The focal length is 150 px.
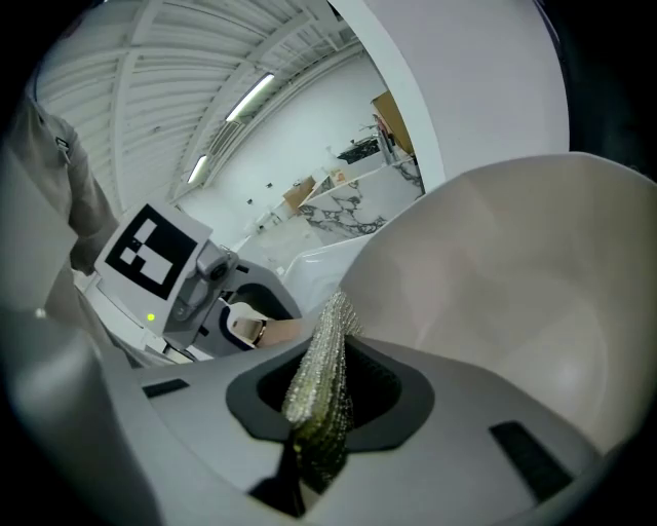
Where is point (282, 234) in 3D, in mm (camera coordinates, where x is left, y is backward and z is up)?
(1175, -3543, 639)

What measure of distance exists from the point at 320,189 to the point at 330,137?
3291 millimetres

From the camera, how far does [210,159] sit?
317.0cm

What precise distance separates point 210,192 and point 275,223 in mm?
2607

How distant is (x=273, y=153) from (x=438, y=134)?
4.596 meters

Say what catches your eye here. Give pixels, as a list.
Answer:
- yellow-green mesh scrubber [318,386]

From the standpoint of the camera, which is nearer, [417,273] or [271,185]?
[417,273]

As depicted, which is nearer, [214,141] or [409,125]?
[409,125]

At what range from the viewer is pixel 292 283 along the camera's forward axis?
25.4 centimetres

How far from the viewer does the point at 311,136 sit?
3006mm

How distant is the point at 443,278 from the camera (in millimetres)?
148

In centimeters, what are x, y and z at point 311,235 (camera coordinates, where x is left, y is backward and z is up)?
(38.1, -276.1, 46.9)

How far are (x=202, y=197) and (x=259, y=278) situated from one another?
19.598ft

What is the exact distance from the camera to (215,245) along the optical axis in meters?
0.116

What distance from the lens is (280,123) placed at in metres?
2.869

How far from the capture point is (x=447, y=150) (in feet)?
0.469

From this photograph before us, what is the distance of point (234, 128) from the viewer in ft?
8.469

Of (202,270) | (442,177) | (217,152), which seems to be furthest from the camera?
(217,152)
